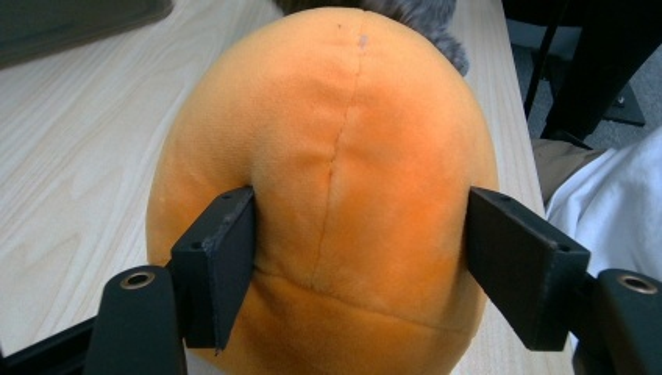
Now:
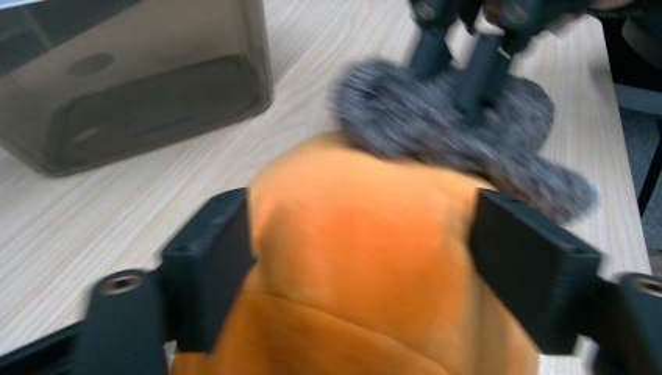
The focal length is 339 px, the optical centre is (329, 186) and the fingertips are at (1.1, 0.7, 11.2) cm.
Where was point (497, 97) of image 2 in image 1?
out of view
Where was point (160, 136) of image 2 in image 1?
[38, 42]
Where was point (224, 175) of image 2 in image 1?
[129, 81]
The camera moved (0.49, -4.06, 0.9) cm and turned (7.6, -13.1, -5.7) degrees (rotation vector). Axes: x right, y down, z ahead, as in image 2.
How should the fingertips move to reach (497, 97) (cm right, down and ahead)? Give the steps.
Same point in image 1: out of view, so can't triangulate
Depth by eye: about 12.0 cm
Right of the camera = (x - centre x) * depth / focal length = (497 - 329) * 12.0 / 339 = 5.9 cm
Down from the camera = (y - centre y) * depth / focal length = (97 - 186) * 12.0 / 339 = -3.2 cm
From the fingertips = (right, down, depth) - fingertips = (5.9, -3.2, 12.0) - (1.1, 0.7, 11.2) = (4.8, -3.9, 0.8) cm
Would the fingertips close on that exact spot? no
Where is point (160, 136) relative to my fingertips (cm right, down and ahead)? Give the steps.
Same point in image 1: (38, 42)
Lens distortion: small
Without the rotation = (38, 42) rotated by (-7.6, 13.1, 5.7) degrees = (171, 89)
Parallax in y = 89 - 136 = -47 px
Pixels from centre = 89 - 186 = -97 px
Depth = (focal length * move down - pixels from centre * move ahead) / parallax = (339 * (-4.06) - (-97) * 0.9) / (-47) = (-1376.34 - (-87.3)) / (-47) = -1289.04 / (-47) = 27.4 cm
Right of the camera: about -13.8 cm
Down from the camera: about -4.1 cm
From the fingertips = (right, down, depth) - fingertips = (-13.8, -4.1, 27.4) - (1.1, 0.7, 11.2) = (-14.9, -4.8, 16.2) cm
Would the fingertips close on that exact spot? no
